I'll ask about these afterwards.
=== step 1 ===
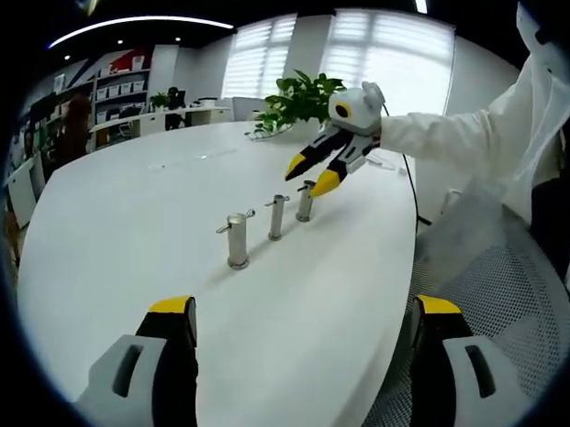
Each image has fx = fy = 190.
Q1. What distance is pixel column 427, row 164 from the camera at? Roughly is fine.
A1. Approx. 69 inches.

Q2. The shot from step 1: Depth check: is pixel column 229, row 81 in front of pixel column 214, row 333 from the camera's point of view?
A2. No.

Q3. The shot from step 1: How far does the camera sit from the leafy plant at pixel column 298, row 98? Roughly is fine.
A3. Approx. 30 inches.

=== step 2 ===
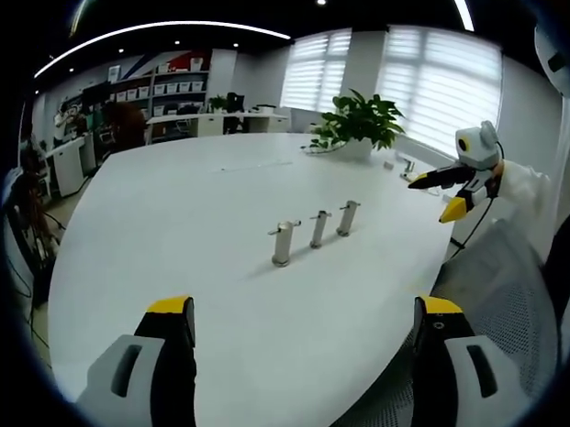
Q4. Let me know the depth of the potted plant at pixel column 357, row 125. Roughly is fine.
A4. Approx. 31 inches.

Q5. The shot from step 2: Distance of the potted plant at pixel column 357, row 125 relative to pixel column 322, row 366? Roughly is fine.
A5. Approx. 36 inches.

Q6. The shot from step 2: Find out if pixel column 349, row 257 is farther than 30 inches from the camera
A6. No.

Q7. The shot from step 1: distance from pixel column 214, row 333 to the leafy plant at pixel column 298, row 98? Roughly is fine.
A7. Approx. 35 inches.

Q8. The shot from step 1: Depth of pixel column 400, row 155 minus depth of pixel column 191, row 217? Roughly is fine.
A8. Approx. 39 inches.

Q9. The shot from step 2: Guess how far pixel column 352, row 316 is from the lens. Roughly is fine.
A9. Approx. 8 inches.

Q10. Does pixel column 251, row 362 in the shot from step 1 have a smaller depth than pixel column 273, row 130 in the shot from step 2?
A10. Yes.

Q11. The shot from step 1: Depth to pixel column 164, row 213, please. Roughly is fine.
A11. Approx. 11 inches.

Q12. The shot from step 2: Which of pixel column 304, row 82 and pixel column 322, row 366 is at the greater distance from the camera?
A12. Pixel column 304, row 82.

